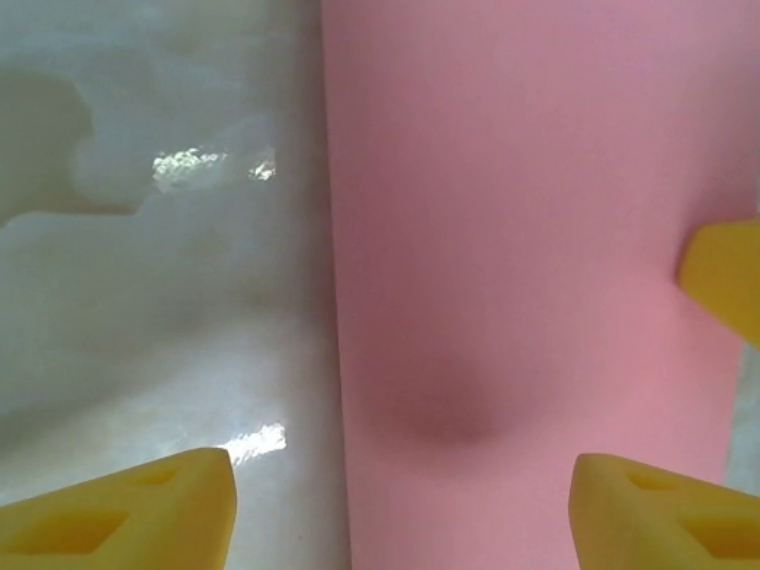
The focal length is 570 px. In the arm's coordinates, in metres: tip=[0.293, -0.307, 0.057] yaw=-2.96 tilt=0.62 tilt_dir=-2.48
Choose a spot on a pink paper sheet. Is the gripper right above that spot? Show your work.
Pink paper sheet: pixel (545, 79)
Going straight down, the gripper lands at: (304, 393)
Error right in the image ≈ 0.063 m
Error up in the image ≈ 0.072 m
Image right, in the arm's axes = (cos(yaw), sin(yaw)) = (cos(-2.96), sin(-2.96)) = (-0.984, -0.181)
Image up, in the arm's axes = (-sin(yaw), cos(yaw)) = (0.181, -0.984)
Move = error right · image right + error up · image up = 0.063 · (-0.984, -0.181) + 0.072 · (0.181, -0.984) = (-0.049, -0.082) m
Goal = tip + move = (0.293, -0.307) + (-0.049, -0.082) = (0.244, -0.389) m
Length of the move = √((-0.049)² + (-0.082)²) = 0.096 m
Lined up (within 0.02 m)? 0.096 ≥ 0.02, so no
